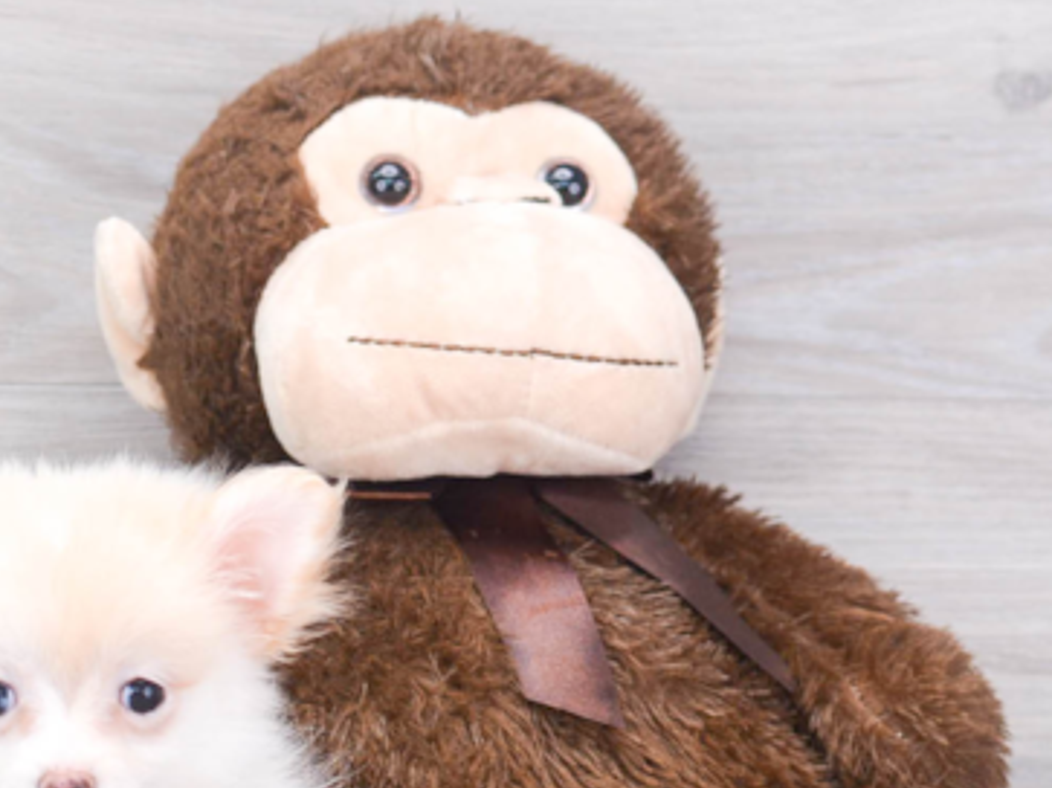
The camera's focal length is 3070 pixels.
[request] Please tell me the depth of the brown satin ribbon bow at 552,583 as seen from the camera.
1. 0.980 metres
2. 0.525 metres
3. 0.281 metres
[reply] 1.
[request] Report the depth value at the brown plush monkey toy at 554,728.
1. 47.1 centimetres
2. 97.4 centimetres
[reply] 2.
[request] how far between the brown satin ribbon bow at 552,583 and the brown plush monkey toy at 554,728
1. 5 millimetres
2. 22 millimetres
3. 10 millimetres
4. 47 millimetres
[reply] 4.
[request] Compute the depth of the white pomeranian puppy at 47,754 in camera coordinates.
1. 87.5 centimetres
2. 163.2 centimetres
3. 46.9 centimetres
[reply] 1.
